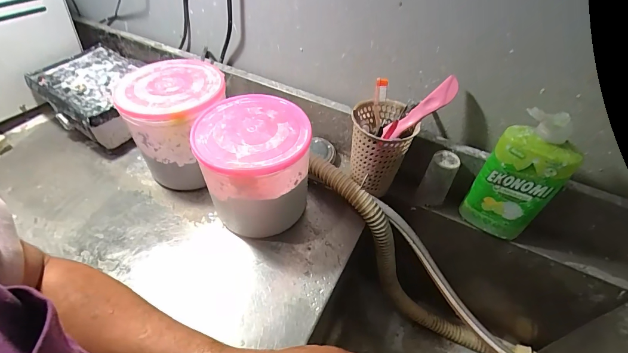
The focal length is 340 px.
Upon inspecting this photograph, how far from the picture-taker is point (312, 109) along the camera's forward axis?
2.059 ft

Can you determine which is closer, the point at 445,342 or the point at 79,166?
the point at 79,166

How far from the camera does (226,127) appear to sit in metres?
0.46

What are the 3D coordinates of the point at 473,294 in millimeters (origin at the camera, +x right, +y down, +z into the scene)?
(323, 238, 689)

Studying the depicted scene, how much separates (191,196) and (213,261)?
0.13 m

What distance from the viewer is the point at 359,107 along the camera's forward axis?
53.6cm

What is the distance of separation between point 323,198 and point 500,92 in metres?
0.31

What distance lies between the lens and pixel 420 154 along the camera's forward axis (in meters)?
0.58

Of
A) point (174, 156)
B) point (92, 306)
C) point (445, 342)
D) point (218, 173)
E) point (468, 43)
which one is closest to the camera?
point (92, 306)

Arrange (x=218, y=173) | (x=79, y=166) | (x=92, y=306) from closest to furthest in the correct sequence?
1. (x=92, y=306)
2. (x=218, y=173)
3. (x=79, y=166)

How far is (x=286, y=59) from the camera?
2.107ft

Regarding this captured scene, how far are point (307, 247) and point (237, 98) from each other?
251 mm

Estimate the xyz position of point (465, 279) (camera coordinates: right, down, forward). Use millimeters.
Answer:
(296, 203, 667)

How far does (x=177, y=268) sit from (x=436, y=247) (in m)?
0.45

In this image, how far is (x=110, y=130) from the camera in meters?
0.63

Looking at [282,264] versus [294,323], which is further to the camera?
[282,264]

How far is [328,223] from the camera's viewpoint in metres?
0.55

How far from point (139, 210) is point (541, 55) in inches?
24.81

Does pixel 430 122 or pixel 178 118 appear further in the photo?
pixel 430 122

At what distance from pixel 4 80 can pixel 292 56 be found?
527mm

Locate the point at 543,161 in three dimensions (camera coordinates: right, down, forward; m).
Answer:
(0.291, -0.019, 0.431)

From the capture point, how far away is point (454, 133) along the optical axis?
557mm

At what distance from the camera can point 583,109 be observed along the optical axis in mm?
447
